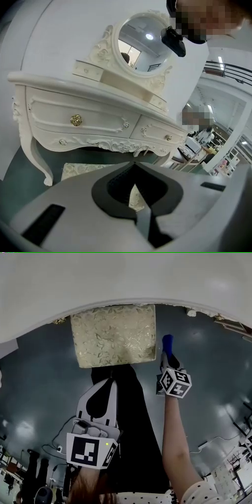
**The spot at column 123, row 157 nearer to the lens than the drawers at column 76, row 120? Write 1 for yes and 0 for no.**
0

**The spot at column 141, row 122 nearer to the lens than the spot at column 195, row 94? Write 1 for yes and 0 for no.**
1

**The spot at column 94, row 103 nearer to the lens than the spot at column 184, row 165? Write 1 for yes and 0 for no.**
1

